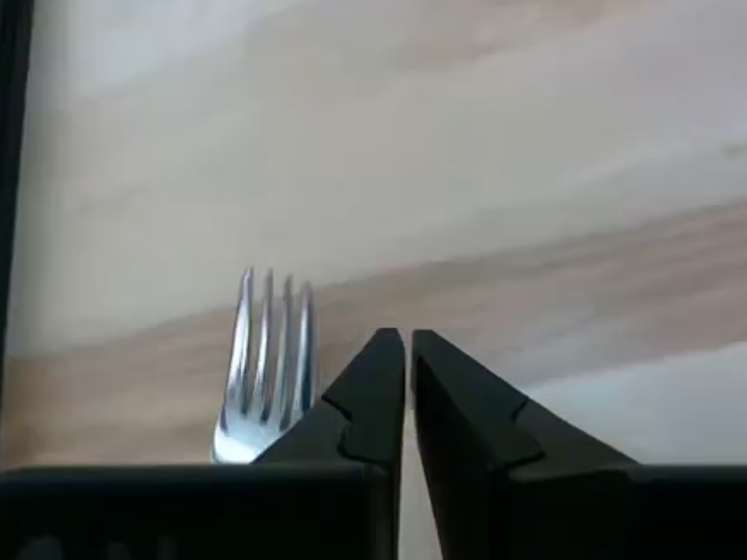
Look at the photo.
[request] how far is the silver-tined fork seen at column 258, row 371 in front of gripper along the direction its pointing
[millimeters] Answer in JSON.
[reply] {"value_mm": 22}
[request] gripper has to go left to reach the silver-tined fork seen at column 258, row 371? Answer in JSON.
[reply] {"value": true}
